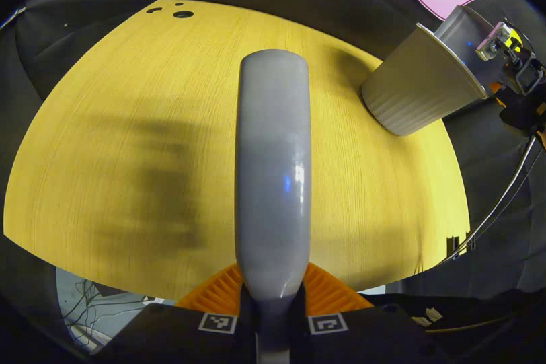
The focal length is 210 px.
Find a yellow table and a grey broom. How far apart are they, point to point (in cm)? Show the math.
Yellow table: pixel (114, 118), depth ~ 20.3 cm
Grey broom: pixel (273, 173), depth ~ 10.1 cm
Gap in the image plane ~ 20.3 cm
Depth gap = 20.3 - 10.1 = 10.2 cm
Total distance = sqrt(gap in the image plane**2 + depth gap**2) = sqrt(20.3**2 + 10.2**2) = 22.7 cm
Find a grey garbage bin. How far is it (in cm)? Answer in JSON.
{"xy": [419, 89], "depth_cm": 30.2}
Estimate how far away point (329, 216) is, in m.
0.27
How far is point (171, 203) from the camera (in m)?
0.20
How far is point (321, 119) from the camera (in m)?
0.33
